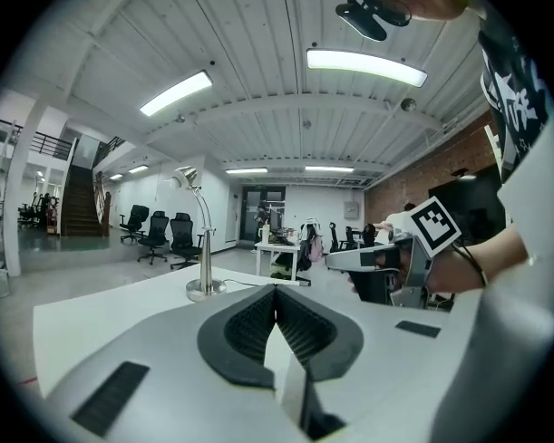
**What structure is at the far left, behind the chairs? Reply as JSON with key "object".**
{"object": "staircase"}

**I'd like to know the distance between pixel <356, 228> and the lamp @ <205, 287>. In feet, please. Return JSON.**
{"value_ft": 17.6}

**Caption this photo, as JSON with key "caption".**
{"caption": "Fisheye view from a gripper in a bright open office with a white table, black chairs and a staircase"}

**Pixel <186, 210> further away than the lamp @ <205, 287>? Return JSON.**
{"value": true}

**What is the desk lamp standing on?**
a white table

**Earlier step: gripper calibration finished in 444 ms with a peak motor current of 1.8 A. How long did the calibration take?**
444 ms

